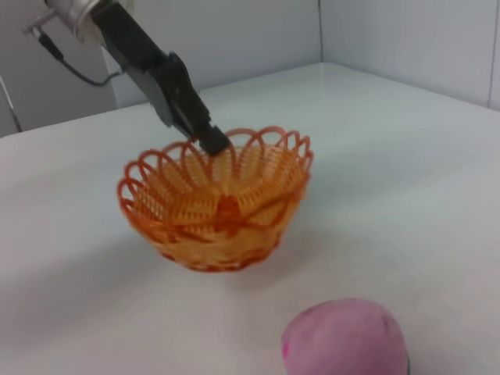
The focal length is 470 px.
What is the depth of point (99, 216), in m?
0.460
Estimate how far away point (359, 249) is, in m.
0.356
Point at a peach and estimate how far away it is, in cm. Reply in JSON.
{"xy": [345, 340], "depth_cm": 21.5}
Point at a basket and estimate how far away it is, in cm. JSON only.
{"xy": [218, 203], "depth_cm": 39.1}
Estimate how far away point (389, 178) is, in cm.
44.8
